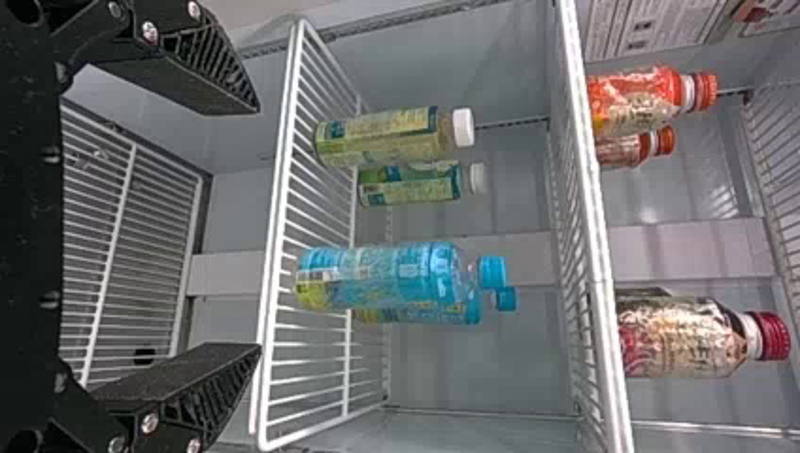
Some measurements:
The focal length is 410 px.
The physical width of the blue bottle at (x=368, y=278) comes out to 5.7 centimeters.
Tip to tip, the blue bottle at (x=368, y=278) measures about 20.1 centimeters.
